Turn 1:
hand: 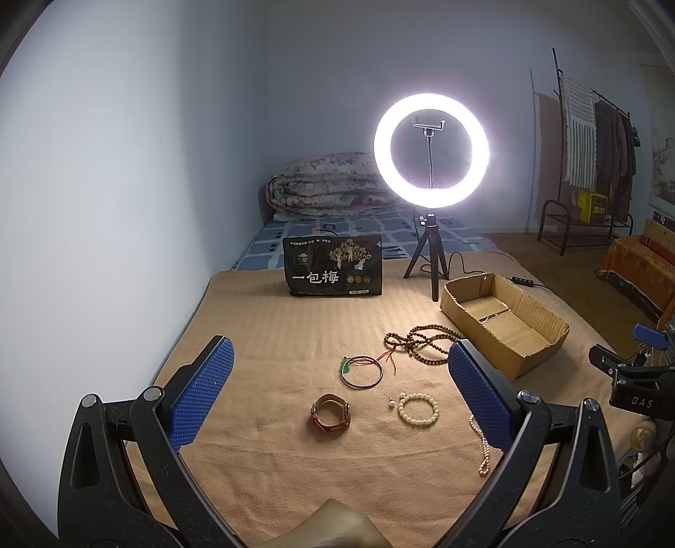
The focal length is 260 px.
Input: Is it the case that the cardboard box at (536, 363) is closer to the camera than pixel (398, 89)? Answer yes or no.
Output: Yes
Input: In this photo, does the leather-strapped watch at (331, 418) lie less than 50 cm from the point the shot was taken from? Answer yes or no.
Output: Yes
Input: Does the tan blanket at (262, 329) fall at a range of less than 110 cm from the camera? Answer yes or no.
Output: Yes
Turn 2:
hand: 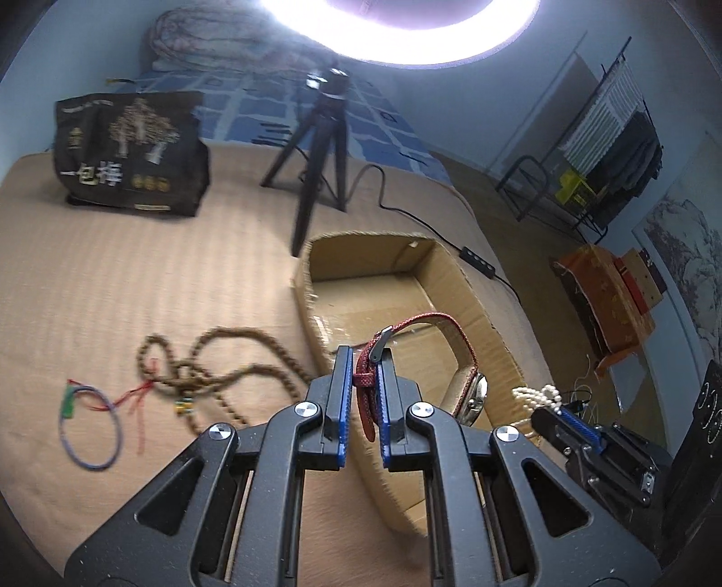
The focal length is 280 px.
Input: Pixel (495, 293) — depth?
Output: 40.9 cm
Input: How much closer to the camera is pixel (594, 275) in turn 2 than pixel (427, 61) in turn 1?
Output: 19.0 cm
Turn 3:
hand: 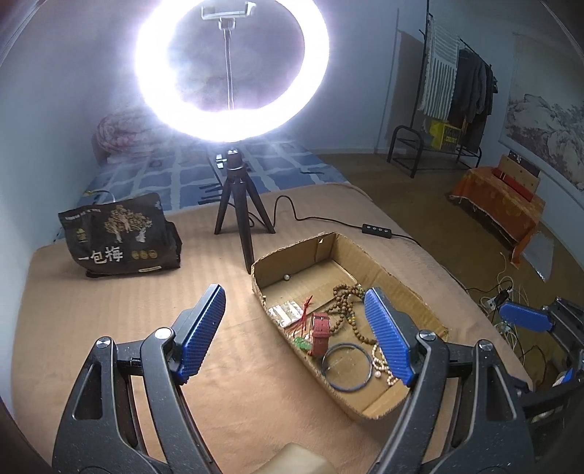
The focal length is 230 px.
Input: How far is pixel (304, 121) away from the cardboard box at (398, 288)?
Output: 161.1 cm
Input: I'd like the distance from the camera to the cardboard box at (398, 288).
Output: 29.9 cm
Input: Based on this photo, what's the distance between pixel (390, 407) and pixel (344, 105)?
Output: 193.4 cm
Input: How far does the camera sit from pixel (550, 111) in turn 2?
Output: 140.8 cm
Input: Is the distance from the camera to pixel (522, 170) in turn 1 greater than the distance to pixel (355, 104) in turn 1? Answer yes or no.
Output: Yes
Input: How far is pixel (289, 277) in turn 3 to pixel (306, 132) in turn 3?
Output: 157.1 cm
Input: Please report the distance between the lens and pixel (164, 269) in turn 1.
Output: 48.2 cm
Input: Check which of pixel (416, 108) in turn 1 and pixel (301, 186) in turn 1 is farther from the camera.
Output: Pixel (301, 186) in turn 1
